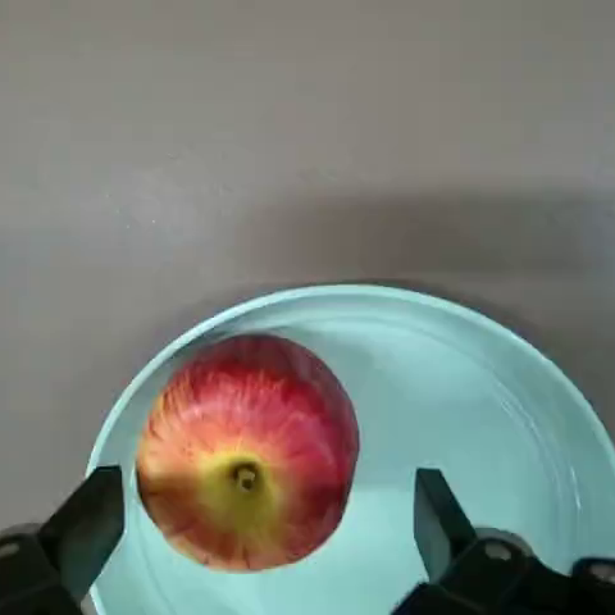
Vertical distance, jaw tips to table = 4.6 cm
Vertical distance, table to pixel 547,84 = 0.0 cm
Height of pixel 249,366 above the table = 4.9 cm
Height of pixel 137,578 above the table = 1.6 cm
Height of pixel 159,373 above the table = 1.9 cm
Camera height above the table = 19.1 cm
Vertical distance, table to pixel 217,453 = 6.2 cm
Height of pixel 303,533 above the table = 6.0 cm
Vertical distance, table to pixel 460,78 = 0.0 cm
